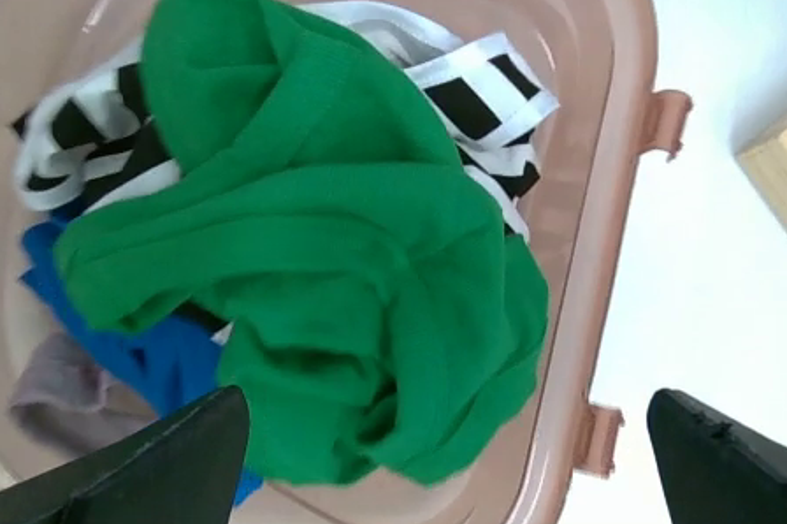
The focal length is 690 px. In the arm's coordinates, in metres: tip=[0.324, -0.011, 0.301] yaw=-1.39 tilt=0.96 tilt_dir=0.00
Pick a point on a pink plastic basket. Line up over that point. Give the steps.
Pink plastic basket: at (631, 97)
Going straight down, the gripper lands at: (364, 381)
Error right in the image: about 0.149 m
Error up in the image: about 0.160 m
Image right, in the arm's axes = (cos(yaw), sin(yaw)) = (cos(-1.39), sin(-1.39)) = (0.180, -0.984)
Image up, in the arm's axes = (-sin(yaw), cos(yaw)) = (0.984, 0.180)
Move = error right * image right + error up * image up = 0.149 * (0.180, -0.984) + 0.160 * (0.984, 0.180) = (0.184, -0.118) m
Target = tip + move = (0.324, -0.011) + (0.184, -0.118) = (0.508, -0.129) m
Length of the move = sqrt(0.184^2 + (-0.118)^2) = 0.219 m
Lined up before the move (within 0.02 m)? 0.219 >= 0.02, so no
